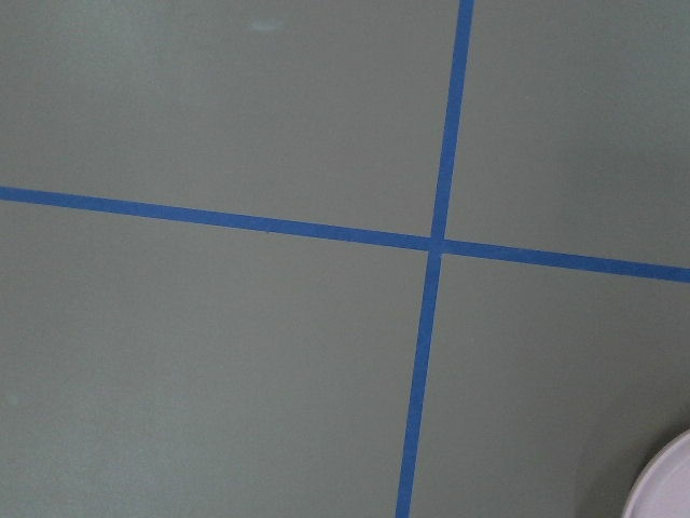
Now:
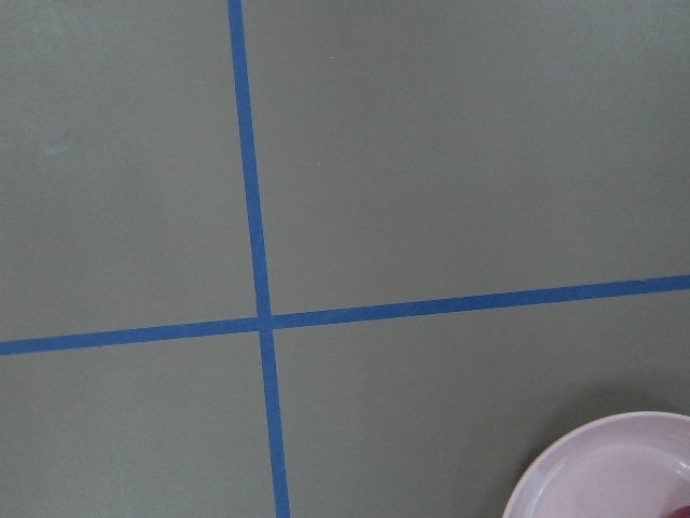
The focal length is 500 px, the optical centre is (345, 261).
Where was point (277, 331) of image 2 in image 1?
[446, 256]
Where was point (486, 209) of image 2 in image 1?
[686, 181]
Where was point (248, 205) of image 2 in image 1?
[446, 125]
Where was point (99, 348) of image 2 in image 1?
[266, 234]
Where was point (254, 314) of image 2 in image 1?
[428, 234]
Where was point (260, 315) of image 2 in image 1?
[433, 236]
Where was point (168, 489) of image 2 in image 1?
[305, 384]
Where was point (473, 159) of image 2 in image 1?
[686, 127]
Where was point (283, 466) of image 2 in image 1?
[422, 387]
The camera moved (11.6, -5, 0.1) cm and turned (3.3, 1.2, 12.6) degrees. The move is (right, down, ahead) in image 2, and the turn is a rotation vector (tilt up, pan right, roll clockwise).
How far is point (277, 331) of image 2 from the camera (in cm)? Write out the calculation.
Same point in image 1: (446, 256)
Lens distortion: small
Without the rotation = (446, 256) rotated by (-3.3, -1.2, -12.6) degrees = (435, 264)
Shift in x = 435 - 277 = 158 px
Pixels from centre = 435 - 345 = 90 px
Depth = (focal length * move right - pixels from centre * move ahead) / shift = (500 * 11.6 - 90 * 0.1) / 158 = (5800 - 9) / 158 = 5791 / 158 = 36.7 cm
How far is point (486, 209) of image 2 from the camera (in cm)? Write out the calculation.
Same point in image 1: (686, 181)
Lens distortion: small
Without the rotation = (686, 181) rotated by (-3.3, -1.2, -12.6) degrees = (645, 142)
Shift in x = 645 - 486 = 159 px
Pixels from centre = 645 - 345 = 300 px
Depth = (focal length * move right - pixels from centre * move ahead) / shift = (500 * 11.6 - 300 * 0.1) / 159 = (5800 - 30) / 159 = 5770 / 159 = 36.3 cm
